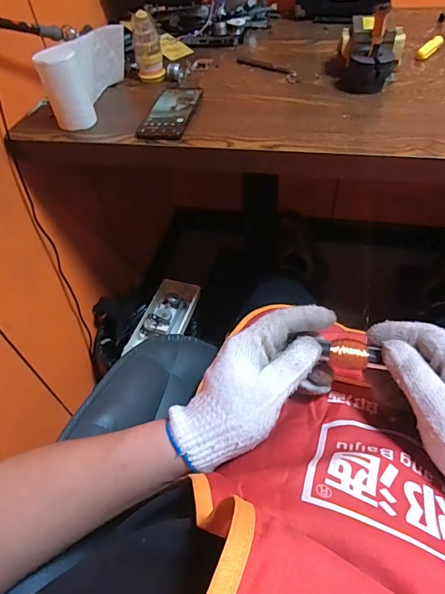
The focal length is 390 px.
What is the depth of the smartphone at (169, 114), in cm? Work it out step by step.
Opposite edges: (136, 136), (202, 90)
Physical size across the view ≈ 13.1 cm
Apparent size = √((202 - 136)² + (136 - 90)²) = 80 px
Distance = focal length · physical size / apparent size = 390 · 13.1 / 80 = 63.9 cm
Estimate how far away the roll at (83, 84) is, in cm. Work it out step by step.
Opposite edges: (35, 67), (124, 31)
Physical size across the view ≈ 15.4 cm
Apparent size = √((124 - 35)² + (67 - 31)²) = 96 px
Distance = focal length · physical size / apparent size = 390 · 15.4 / 96 = 62.6 cm
